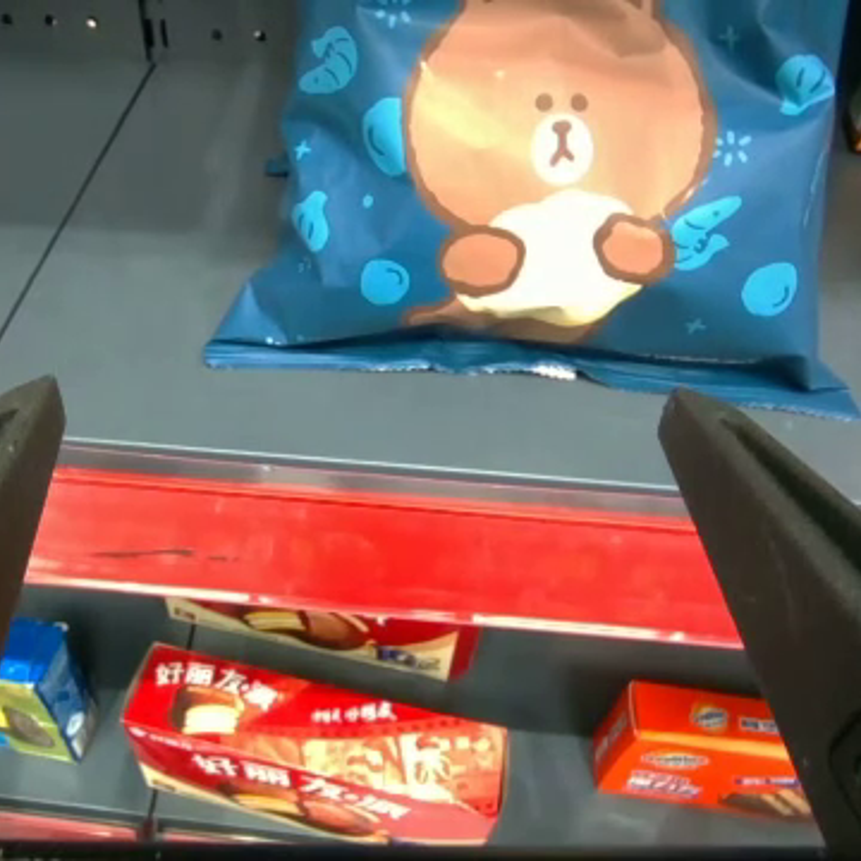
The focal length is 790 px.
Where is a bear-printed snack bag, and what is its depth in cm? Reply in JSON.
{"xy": [563, 151], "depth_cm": 20.2}
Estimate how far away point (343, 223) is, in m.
0.22
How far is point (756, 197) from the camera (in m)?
0.21
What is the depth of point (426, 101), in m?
0.20
